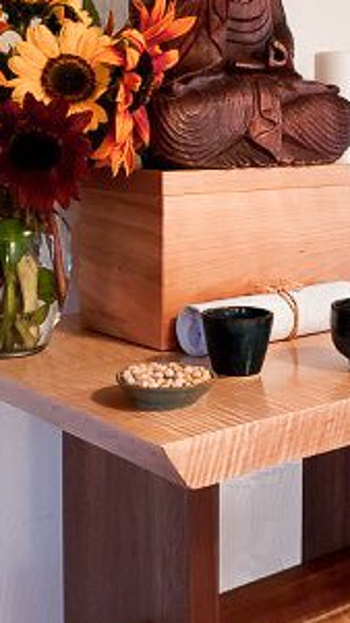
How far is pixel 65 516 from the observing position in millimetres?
1252

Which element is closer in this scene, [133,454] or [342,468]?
[133,454]

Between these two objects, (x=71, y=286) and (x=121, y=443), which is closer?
(x=121, y=443)

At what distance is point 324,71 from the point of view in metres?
1.33

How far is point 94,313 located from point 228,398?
307 millimetres

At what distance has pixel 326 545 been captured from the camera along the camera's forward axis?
1.43 meters

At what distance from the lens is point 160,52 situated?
97cm

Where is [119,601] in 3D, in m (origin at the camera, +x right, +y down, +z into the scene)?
(-0.06, 0.32, 1.12)

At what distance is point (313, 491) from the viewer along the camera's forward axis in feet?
4.74

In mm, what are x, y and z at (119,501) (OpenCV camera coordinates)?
(-61, 208, 1106)

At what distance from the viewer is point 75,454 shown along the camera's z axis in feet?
4.01

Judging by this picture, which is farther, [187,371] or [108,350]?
[108,350]

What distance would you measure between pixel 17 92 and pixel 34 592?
0.73 m

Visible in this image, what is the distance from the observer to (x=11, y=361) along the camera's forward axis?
1028mm

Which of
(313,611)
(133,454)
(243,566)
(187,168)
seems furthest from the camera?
(243,566)

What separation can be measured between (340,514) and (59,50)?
2.59 ft

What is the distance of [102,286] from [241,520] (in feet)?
1.97

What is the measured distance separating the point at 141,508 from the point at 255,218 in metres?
0.34

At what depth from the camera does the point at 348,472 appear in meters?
1.37

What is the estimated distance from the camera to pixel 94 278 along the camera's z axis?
45.1 inches

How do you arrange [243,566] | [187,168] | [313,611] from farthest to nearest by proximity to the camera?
[243,566], [313,611], [187,168]

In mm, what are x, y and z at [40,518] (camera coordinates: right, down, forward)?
(-181, 276, 1360)

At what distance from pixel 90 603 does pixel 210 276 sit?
0.42m
